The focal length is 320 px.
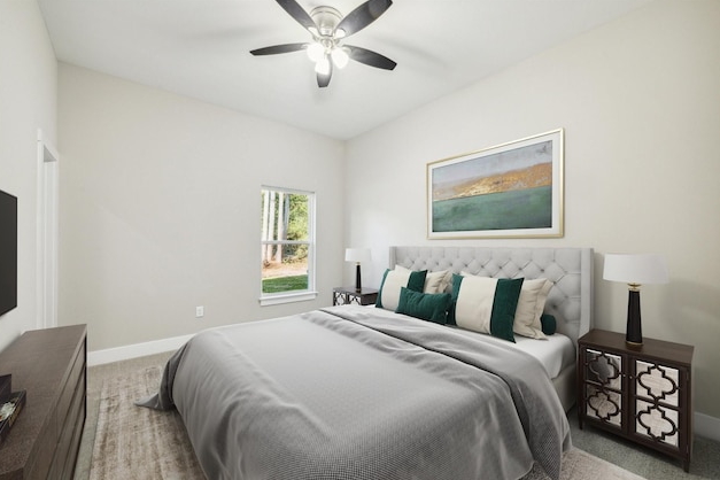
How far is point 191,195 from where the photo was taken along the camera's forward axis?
368cm

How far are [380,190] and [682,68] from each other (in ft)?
9.79

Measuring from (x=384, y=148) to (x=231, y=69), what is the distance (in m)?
2.07

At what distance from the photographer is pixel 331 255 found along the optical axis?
4.92m

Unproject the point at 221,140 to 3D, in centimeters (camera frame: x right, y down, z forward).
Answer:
(-169, -121, 388)

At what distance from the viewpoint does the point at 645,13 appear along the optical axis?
2234 mm

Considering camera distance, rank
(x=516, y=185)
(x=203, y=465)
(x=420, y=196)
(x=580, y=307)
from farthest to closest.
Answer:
(x=420, y=196) > (x=516, y=185) > (x=580, y=307) > (x=203, y=465)

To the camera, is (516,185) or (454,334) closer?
(454,334)

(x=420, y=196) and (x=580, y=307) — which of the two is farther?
(x=420, y=196)

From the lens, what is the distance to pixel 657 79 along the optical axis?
2.19 meters

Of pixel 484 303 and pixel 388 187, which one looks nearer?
pixel 484 303

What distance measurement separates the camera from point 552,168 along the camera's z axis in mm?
2683

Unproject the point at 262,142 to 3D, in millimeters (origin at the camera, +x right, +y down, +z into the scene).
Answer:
(-1289, -1281, 4210)

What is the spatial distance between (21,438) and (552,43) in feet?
12.5

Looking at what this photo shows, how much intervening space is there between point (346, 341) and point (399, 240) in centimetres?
219

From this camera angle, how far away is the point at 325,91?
11.4ft

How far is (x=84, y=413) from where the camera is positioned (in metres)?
2.16

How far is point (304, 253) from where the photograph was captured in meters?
4.76

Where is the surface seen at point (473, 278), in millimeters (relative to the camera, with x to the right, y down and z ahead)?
(954, 323, 2680)

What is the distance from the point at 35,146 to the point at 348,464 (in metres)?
2.95

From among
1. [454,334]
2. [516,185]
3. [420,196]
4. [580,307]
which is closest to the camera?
[454,334]

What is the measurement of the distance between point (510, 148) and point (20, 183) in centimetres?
366

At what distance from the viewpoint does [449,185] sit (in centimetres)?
348
